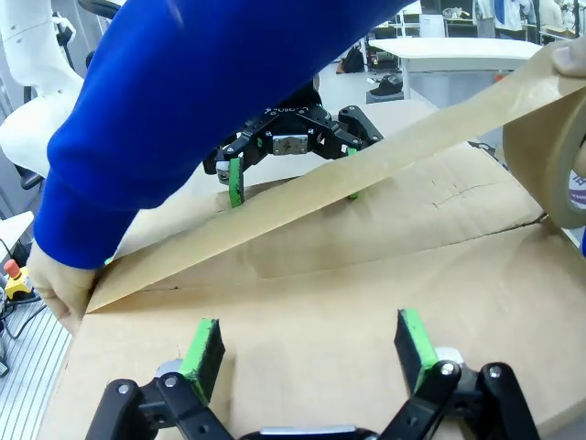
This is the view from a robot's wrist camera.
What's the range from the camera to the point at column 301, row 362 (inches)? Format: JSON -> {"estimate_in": 5.5}
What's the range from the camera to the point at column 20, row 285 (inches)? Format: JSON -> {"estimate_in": 23.4}
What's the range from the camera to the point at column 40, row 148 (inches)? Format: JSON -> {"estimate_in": 18.6}
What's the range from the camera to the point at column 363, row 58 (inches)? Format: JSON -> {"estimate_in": 160.1}
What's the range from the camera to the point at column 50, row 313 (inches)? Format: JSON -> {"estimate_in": 22.4}
